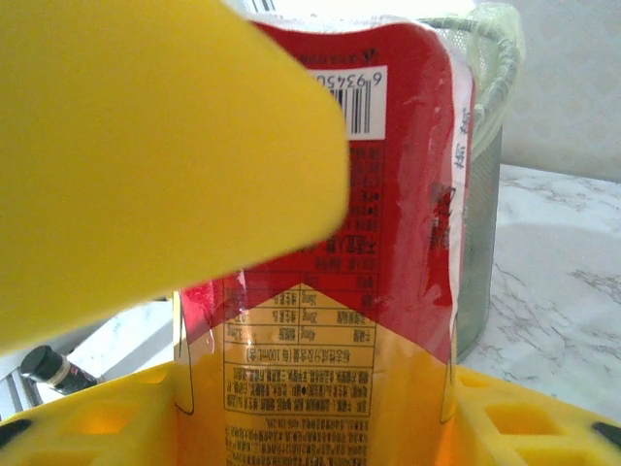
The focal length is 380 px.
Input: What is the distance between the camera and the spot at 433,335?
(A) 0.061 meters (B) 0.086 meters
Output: (A)
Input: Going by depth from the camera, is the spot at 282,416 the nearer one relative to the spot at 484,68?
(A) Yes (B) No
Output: (A)
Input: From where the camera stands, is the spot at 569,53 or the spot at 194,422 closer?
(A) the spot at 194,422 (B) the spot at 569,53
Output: (A)
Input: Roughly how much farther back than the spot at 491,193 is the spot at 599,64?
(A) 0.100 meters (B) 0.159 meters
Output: (B)
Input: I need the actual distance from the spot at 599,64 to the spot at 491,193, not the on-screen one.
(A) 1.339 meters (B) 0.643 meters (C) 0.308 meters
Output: (C)
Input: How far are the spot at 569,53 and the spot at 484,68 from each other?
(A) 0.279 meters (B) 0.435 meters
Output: (A)
